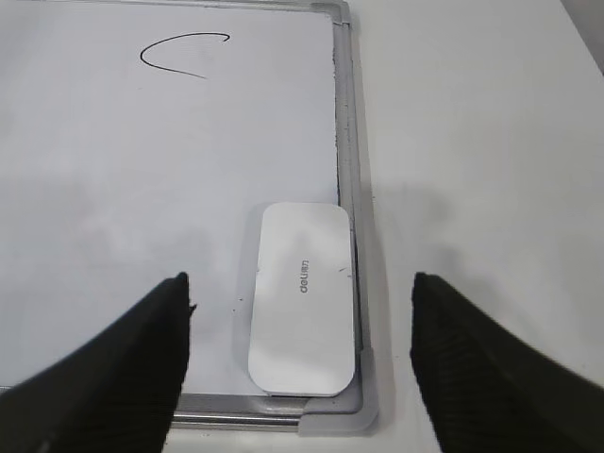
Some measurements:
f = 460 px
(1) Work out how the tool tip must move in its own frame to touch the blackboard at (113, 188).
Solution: 5.7 inches to the left, 2.6 inches down and 9.8 inches forward
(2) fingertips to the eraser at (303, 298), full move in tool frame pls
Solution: 0.2 inches to the right, 3.8 inches down and 5.5 inches forward
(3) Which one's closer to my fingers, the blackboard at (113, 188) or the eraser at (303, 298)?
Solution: eraser
